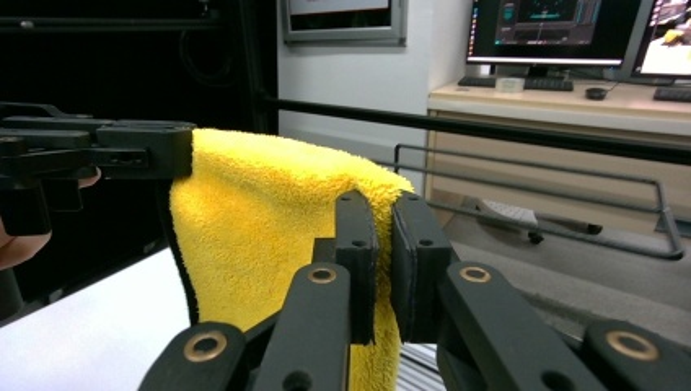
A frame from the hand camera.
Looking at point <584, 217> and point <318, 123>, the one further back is point <318, 123>.
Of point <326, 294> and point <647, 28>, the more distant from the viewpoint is point <647, 28>.
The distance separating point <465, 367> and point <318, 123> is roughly 1.80 meters.
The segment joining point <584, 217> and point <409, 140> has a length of 0.73 meters.
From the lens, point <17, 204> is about 0.16 meters away.
